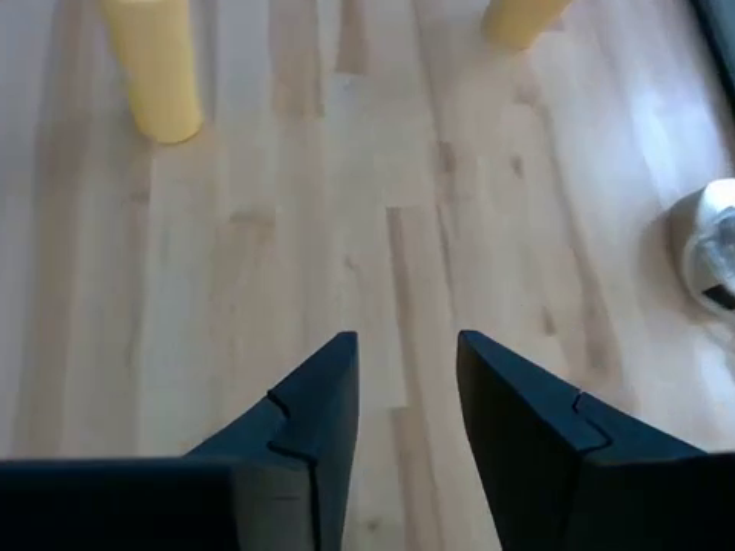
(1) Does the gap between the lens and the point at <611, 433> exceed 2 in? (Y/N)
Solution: Y
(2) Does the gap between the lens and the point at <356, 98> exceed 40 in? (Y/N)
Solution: N
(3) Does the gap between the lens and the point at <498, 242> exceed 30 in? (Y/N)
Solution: N
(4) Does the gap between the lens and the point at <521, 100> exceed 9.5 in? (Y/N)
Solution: Y
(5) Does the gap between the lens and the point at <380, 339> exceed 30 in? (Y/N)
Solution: N
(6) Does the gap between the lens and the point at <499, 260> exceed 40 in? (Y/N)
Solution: N
